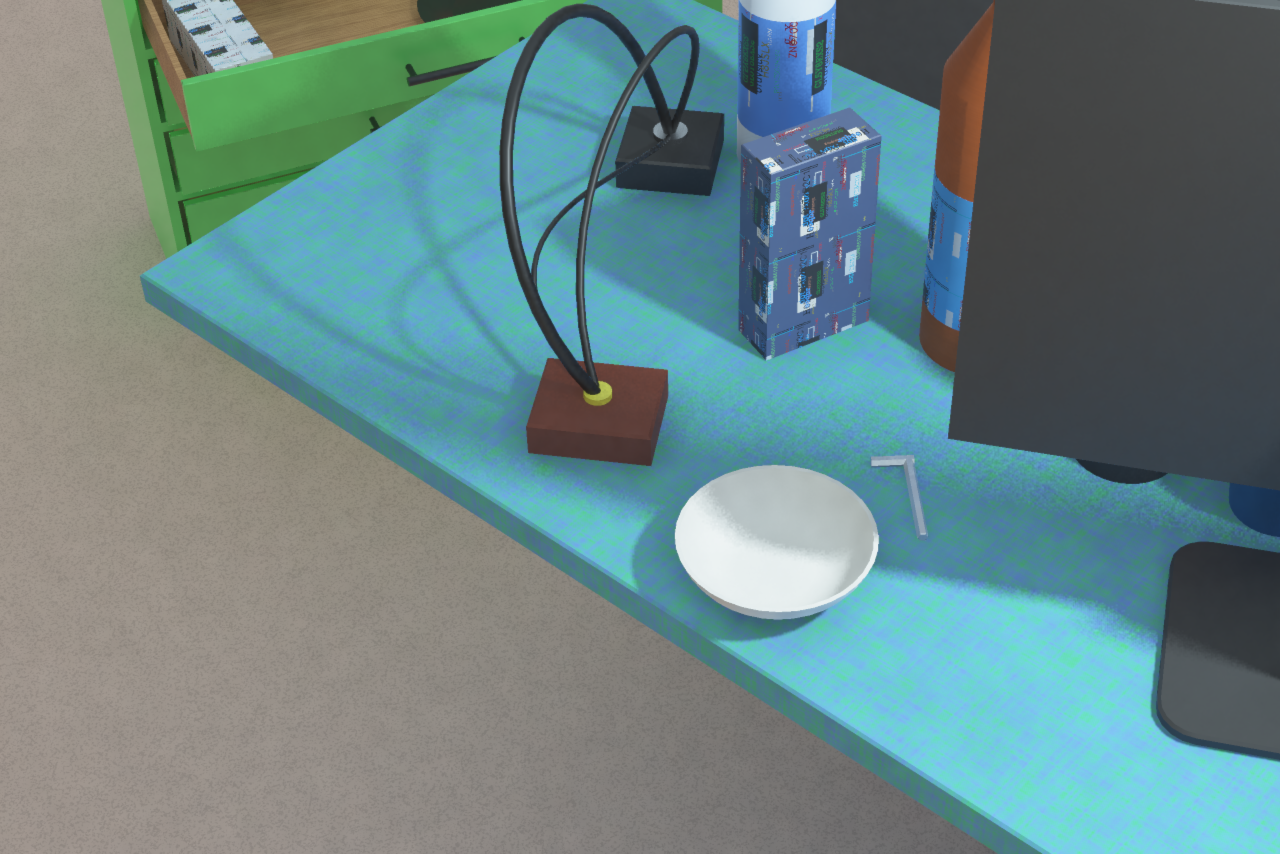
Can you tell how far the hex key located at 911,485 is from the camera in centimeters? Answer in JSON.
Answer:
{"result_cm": 145}
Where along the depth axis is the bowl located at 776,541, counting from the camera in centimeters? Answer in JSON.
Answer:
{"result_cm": 142}
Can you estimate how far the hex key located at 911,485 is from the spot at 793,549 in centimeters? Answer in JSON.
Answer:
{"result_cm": 10}
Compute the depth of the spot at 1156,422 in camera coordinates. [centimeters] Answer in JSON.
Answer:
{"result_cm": 123}
